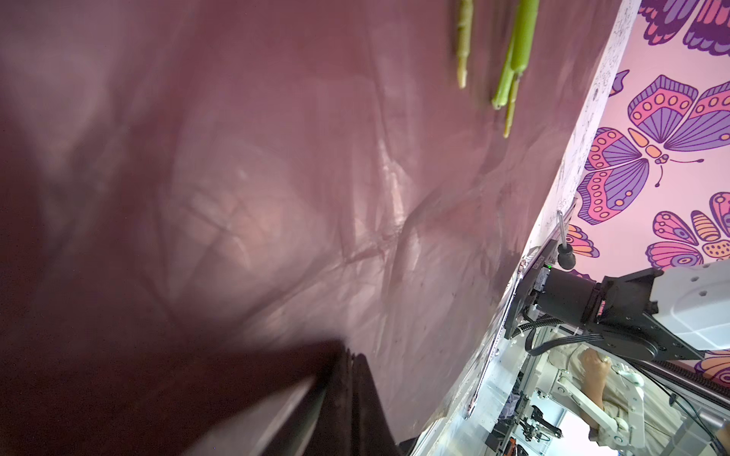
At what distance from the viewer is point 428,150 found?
8.7cm

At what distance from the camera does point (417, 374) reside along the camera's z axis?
0.16 meters

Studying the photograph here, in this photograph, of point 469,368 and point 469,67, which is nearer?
point 469,67

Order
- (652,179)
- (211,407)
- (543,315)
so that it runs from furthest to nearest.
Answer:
(652,179)
(543,315)
(211,407)

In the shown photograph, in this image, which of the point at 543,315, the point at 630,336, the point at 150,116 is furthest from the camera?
the point at 543,315

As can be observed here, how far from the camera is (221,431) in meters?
0.07

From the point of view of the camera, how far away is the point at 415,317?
12.8 centimetres

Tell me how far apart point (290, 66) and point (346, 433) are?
0.257 feet

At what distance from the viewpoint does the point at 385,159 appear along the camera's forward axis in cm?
7.5

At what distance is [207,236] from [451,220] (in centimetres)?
10.1

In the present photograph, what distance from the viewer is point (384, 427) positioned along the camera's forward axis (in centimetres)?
6.3

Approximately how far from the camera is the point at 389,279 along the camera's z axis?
0.334 feet

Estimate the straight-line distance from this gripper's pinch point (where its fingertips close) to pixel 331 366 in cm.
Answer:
0.6

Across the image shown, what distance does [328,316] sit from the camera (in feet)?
0.28

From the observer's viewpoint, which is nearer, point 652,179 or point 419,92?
point 419,92

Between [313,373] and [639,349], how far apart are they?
403 millimetres

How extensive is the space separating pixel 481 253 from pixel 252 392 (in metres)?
0.15

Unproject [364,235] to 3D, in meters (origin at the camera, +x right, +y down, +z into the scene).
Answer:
(0.004, 0.004, 0.082)

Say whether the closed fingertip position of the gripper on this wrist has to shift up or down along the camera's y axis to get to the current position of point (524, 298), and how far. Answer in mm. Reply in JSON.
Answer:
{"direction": "down", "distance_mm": 47}

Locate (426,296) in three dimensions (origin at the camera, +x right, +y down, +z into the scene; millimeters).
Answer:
(38, 35, 129)

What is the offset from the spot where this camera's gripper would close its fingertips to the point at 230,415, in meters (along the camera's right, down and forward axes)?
(-0.032, -0.002, -0.024)

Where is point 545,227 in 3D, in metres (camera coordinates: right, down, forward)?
(0.272, 0.006, 0.355)

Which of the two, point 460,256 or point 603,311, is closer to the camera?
point 460,256

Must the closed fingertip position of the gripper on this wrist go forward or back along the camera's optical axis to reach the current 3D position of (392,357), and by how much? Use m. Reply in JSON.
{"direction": "forward", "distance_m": 0.032}

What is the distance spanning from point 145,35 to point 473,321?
252mm

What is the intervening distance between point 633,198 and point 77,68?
0.76 metres

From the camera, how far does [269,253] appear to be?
0.06m
